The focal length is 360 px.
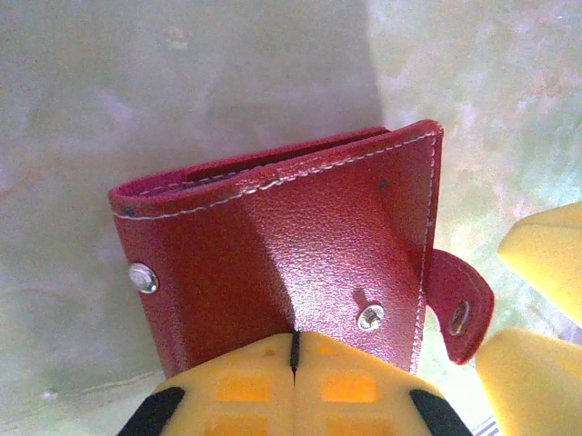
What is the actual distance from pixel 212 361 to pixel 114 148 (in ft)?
0.151

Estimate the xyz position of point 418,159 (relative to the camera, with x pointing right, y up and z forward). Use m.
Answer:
(0.031, 0.014, 0.088)

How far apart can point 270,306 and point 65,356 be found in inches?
1.75

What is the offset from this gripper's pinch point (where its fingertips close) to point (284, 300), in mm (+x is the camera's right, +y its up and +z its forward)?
(-3, 11, -13)

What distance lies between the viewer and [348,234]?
0.085 m

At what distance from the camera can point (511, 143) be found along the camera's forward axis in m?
0.137

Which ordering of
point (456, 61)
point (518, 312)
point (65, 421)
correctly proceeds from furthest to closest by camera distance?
point (518, 312)
point (456, 61)
point (65, 421)

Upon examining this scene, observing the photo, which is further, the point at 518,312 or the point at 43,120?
the point at 518,312

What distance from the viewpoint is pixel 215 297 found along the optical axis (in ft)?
0.238

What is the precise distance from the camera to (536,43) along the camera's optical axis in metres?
0.121

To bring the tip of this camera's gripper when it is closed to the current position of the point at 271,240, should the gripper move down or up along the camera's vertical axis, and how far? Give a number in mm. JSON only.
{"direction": "up", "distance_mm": 25}

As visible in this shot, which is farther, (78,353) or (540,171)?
(540,171)

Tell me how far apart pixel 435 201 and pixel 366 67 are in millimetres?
40

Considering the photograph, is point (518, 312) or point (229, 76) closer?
point (229, 76)

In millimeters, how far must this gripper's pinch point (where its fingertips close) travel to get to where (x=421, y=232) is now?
44

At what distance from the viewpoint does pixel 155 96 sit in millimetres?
65

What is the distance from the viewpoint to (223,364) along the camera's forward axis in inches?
2.84

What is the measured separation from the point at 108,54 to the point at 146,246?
33 millimetres

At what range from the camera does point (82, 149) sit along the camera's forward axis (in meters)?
0.062

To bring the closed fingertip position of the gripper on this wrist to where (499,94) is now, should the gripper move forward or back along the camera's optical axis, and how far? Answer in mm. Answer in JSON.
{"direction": "forward", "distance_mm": 25}

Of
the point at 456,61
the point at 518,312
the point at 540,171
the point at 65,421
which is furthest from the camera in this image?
the point at 518,312

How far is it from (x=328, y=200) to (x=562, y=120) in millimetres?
136

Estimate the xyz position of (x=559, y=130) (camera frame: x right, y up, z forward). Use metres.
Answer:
(0.116, 0.038, 0.153)

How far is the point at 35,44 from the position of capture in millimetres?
54

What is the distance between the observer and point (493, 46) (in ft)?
0.361

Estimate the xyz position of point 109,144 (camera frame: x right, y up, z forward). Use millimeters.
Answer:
(-33, 13, 64)

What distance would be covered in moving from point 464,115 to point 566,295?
0.063m
